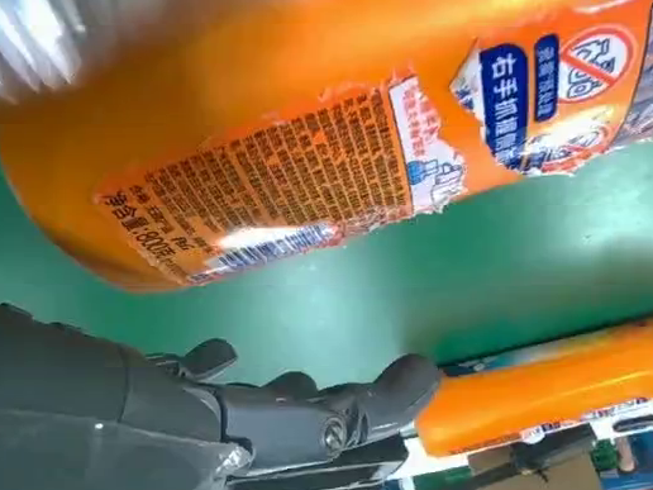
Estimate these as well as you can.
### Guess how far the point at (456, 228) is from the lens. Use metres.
0.276

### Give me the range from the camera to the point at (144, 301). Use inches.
11.6

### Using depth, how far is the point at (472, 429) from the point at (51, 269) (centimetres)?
33.8

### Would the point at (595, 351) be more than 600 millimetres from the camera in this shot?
nope

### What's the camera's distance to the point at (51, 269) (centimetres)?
25.0

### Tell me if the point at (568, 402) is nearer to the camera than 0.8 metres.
yep

